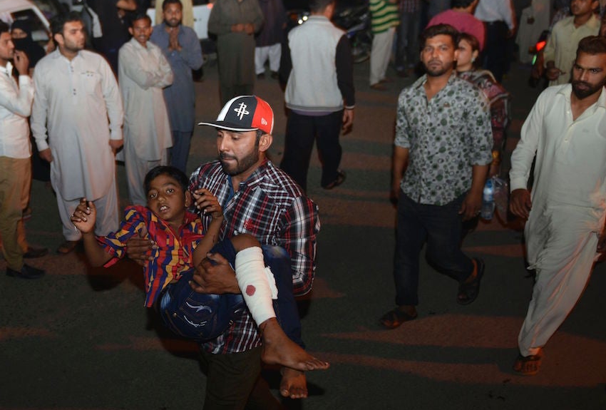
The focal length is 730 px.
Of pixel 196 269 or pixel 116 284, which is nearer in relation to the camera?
pixel 196 269

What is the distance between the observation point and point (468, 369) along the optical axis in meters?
5.56

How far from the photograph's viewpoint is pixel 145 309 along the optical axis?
20.9 ft

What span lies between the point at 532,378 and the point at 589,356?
0.65 metres

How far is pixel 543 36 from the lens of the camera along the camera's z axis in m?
10.2

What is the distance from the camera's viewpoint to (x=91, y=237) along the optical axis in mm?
3701

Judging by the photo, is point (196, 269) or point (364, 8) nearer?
point (196, 269)

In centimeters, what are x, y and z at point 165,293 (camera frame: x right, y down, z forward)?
(-72, 46, 377)

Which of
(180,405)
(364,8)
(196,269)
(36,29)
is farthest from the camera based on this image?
(364,8)

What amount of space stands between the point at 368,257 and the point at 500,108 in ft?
6.47

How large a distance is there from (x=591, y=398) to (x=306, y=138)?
4266 millimetres

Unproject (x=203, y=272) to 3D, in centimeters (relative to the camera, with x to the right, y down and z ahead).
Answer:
(-46, 32, 338)

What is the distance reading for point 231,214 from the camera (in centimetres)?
373

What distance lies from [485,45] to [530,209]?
7.75 m

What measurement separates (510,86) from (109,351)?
10.9 meters

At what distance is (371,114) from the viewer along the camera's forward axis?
40.3ft

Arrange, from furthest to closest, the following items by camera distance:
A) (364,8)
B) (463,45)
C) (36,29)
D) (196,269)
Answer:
(364,8) > (36,29) > (463,45) > (196,269)

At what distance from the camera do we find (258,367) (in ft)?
13.0

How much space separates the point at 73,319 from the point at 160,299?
275cm

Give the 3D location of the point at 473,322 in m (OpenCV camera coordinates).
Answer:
(1.46, 1.01, 6.24)

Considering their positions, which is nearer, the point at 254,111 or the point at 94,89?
the point at 254,111

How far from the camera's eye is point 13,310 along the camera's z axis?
20.8 feet

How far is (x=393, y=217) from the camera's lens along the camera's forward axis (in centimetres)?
843
